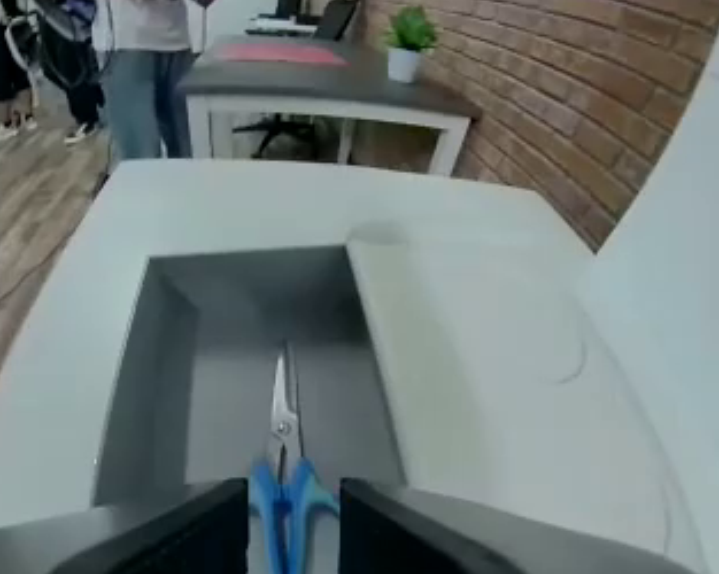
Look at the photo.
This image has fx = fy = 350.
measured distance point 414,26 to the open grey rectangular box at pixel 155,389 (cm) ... 112
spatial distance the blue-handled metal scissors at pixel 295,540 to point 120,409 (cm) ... 11
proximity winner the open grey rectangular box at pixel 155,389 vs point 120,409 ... point 120,409
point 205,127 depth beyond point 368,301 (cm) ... 66
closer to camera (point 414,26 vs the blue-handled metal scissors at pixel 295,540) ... blue-handled metal scissors at pixel 295,540
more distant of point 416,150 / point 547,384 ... point 416,150
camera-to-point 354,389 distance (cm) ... 22
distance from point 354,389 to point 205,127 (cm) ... 89
